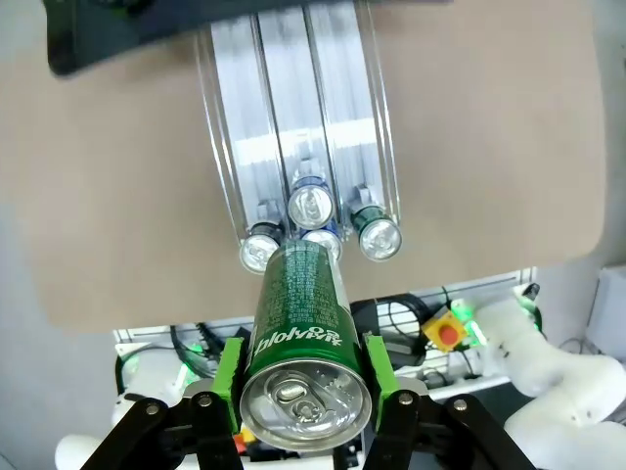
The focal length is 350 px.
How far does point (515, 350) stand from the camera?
0.601m

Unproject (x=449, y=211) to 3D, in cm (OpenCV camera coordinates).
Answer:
(22.1, -5.4, 55.2)

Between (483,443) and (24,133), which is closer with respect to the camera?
(483,443)

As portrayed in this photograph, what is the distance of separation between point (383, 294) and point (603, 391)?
1.422 feet

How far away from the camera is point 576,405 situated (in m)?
0.405

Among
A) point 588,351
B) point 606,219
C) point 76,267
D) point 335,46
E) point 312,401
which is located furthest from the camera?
point 588,351

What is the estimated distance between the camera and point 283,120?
49.9 cm

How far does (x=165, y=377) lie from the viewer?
2.378ft

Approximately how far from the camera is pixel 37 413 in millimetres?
1937

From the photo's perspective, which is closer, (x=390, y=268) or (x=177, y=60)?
(x=177, y=60)

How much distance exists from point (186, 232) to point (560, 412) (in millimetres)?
663

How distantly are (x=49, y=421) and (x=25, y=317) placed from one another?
1.003 m

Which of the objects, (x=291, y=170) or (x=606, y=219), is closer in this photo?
(x=291, y=170)

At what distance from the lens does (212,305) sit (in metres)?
0.602

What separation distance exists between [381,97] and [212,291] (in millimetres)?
418

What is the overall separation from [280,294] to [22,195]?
68.2 cm

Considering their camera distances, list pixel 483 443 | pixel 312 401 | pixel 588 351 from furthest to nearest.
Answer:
pixel 588 351 → pixel 312 401 → pixel 483 443

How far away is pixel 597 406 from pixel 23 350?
9.073 ft

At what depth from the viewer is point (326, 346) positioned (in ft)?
0.390

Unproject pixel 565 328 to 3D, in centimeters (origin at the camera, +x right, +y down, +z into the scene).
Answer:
(147.8, 49.4, 168.3)

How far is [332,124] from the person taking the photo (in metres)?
0.502

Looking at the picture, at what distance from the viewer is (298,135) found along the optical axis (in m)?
0.506

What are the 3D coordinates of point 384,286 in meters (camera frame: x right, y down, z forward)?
(0.121, 0.071, 0.593)
